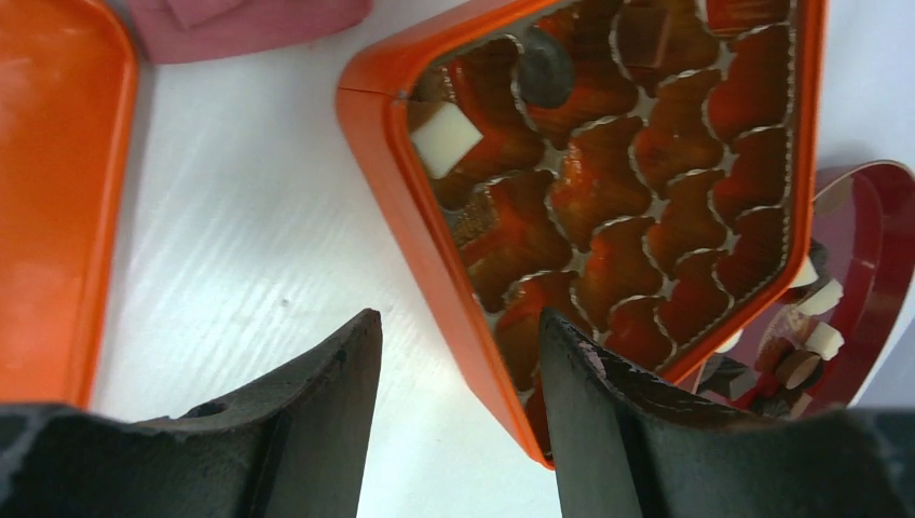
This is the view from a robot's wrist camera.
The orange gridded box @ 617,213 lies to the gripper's right.
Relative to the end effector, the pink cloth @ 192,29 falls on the left.
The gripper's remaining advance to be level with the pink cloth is 56 mm.
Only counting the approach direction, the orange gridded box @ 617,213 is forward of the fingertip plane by 60 mm.
